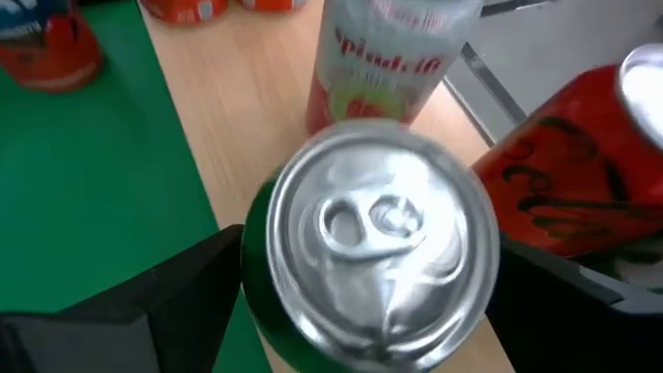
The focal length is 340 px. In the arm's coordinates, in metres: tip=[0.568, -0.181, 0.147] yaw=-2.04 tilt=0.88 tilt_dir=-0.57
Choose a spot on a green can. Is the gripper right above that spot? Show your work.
Green can: pixel (369, 258)
Going straight down, the gripper lands at: (361, 240)
Offset right in the picture ≈ -0.006 m (measured in the arm's xy plane; from this camera angle, the point appears right of the landing spot)
Offset up in the picture ≈ -0.015 m
Picture right, in the arm's axes = (cos(yaw), sin(yaw)) = (cos(-2.04), sin(-2.04)) = (-0.452, -0.892)
Picture up, in the arm's axes = (-sin(yaw), cos(yaw)) = (0.892, -0.452)
Move = offset right × picture right + offset up × picture up = -0.006 × (-0.452, -0.892) + (-0.015) × (0.892, -0.452) = (-0.011, 0.012) m
Goal = tip + move = (0.568, -0.181) + (-0.011, 0.012) = (0.557, -0.169) m
Distance to move = √((-0.011)² + 0.012²) = 0.016 m
Lined up (within 0.02 m)? 0.016 < 0.02, so yes
